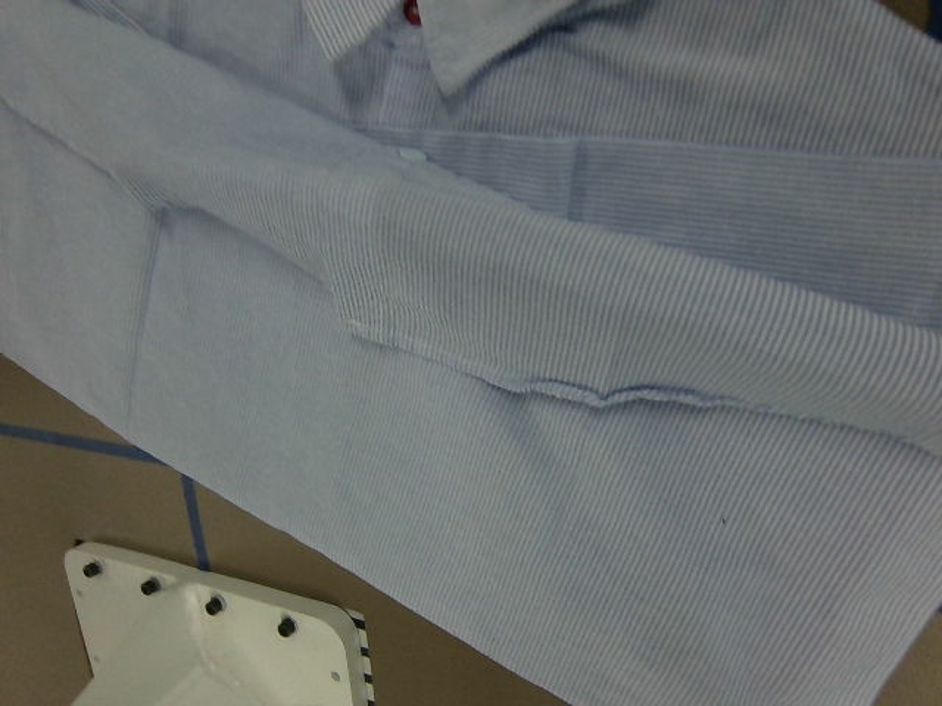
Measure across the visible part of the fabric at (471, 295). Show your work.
Physical size ≈ 25.8 cm
Edge pixels: (471, 78), (471, 643)
Size in pixels = 643 - 78 = 565 px
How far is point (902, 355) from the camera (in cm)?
21.3
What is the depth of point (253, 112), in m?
0.31
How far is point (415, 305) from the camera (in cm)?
28.8
